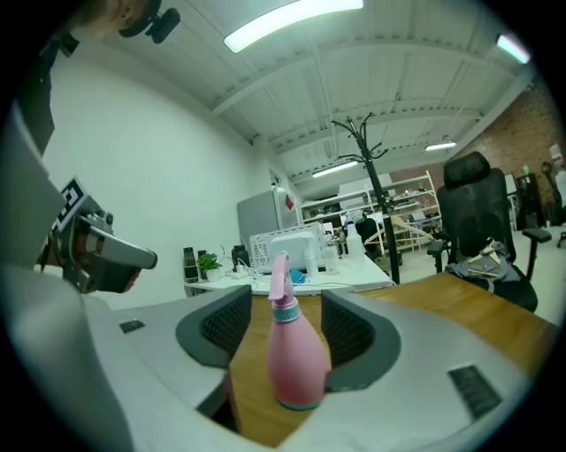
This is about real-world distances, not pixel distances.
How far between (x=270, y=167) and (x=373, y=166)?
1.729 meters

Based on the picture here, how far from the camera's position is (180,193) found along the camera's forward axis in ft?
3.054

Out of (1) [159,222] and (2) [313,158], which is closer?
(1) [159,222]

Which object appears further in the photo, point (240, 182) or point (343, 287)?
point (240, 182)

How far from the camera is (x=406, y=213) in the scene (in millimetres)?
2499

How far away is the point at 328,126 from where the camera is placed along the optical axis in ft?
7.047

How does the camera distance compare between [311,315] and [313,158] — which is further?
[313,158]

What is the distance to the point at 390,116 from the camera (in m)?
1.680

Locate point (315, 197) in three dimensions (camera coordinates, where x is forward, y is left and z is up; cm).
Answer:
(443.4, -103.2, 86.6)

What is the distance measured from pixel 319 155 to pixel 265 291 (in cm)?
340.6

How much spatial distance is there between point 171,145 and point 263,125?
1597 mm

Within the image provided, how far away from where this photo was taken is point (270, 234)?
2.619ft

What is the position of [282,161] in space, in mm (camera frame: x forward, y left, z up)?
(2823, 48, 1373)

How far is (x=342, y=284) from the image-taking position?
1.427 feet

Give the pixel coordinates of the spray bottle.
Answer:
(296,362)

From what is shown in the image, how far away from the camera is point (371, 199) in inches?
124.63

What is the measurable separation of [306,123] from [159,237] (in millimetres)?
2592

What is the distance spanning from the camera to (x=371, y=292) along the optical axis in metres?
0.359
